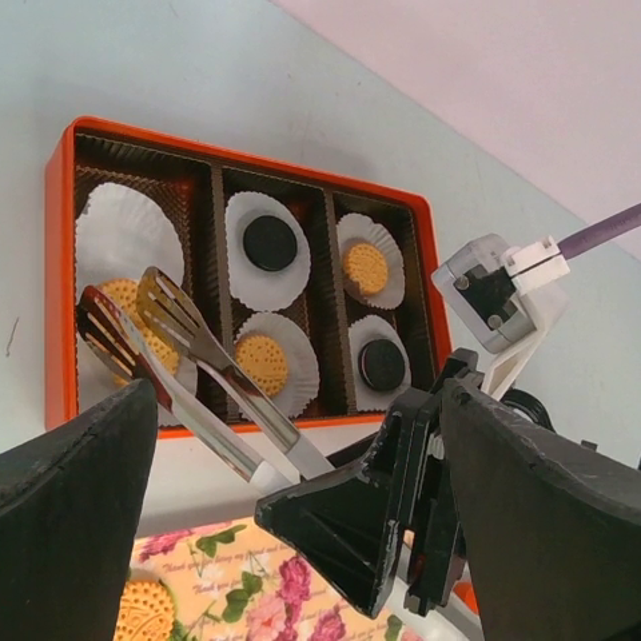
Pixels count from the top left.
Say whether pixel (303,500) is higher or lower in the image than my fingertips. Lower
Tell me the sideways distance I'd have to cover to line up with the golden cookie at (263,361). Left by 2.8 cm
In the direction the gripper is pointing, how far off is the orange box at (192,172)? About 27.2 cm
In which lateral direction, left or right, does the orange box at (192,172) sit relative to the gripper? Left
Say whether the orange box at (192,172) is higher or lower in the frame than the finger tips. Higher
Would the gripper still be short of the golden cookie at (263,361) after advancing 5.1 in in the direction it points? Yep
